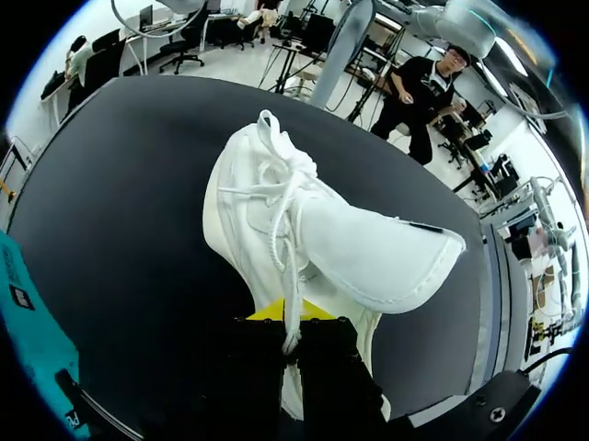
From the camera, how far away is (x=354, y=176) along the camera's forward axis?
1.210 feet

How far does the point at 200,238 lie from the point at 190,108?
0.320 metres

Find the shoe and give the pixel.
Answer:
[309,235]

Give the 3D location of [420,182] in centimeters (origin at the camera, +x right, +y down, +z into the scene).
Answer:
(35.7, -12.1, 45.1)

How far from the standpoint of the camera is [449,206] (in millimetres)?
466

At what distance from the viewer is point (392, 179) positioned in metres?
0.408

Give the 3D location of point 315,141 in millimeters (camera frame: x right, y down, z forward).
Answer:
(48, -177, 382)

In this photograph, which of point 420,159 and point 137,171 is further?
point 420,159

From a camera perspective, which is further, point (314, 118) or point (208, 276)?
point (314, 118)

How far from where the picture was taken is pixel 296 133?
379 mm

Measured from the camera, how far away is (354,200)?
340mm

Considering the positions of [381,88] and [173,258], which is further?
[381,88]

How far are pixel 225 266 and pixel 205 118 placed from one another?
0.311 meters

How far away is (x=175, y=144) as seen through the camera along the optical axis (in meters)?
0.289

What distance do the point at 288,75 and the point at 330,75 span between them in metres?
0.734

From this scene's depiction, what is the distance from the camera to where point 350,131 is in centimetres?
44.3

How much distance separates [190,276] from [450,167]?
13.080ft

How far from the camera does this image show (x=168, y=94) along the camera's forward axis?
1.151 feet
